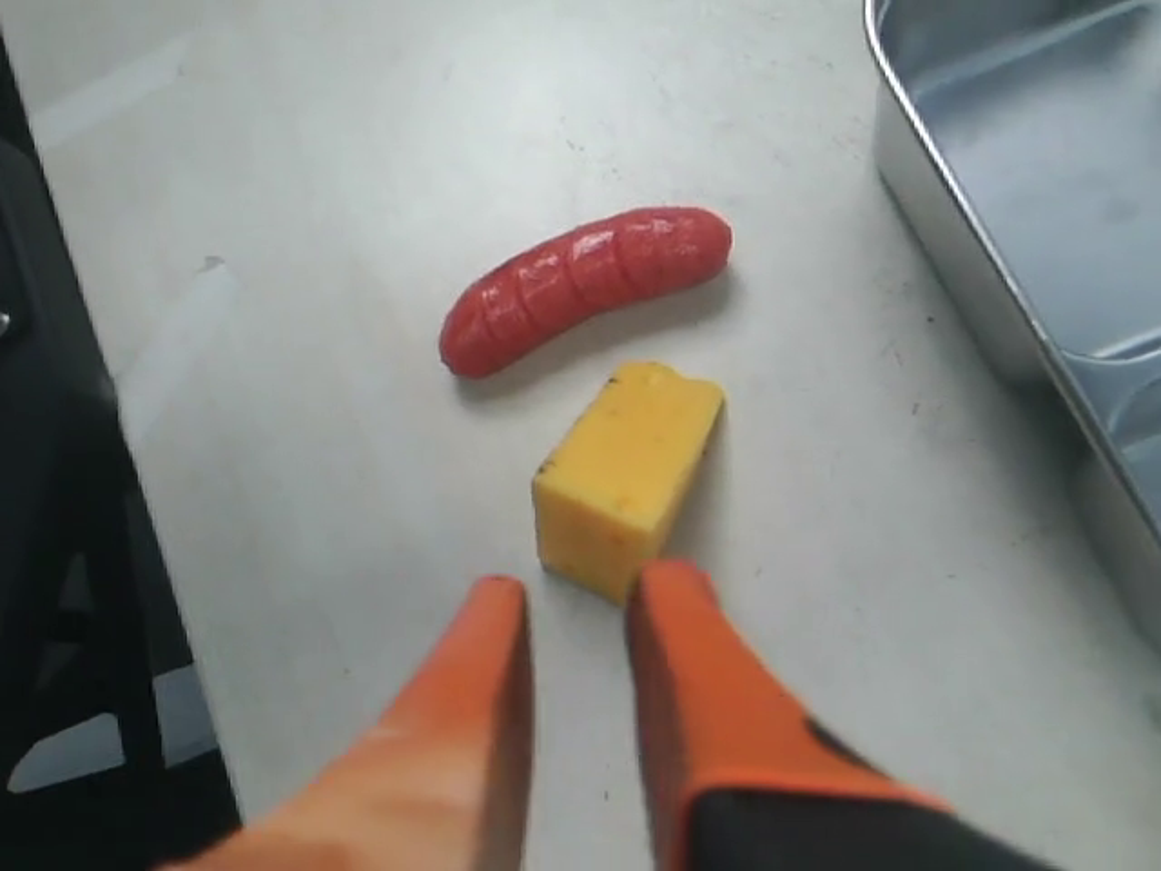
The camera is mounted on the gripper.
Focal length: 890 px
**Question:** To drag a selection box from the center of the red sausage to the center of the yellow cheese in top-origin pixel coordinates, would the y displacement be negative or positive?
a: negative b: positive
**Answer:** b

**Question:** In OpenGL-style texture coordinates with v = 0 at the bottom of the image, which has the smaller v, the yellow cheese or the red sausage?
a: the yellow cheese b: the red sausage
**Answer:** a

